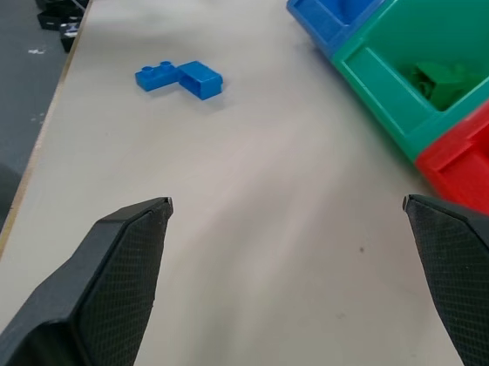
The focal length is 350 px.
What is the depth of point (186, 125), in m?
0.237
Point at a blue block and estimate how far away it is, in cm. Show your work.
Position in the image: (200, 79)
Endpoints: (178, 67), (220, 93)
Apparent size = sqrt((220 - 178)^2 + (93 - 67)^2) = 49 px
Real size ≈ 3.9 cm
Distance from the camera = focal length * real size / apparent size = 350 * 3.9 / 49 = 27.9 cm
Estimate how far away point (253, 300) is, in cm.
15.1
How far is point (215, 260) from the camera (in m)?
0.163
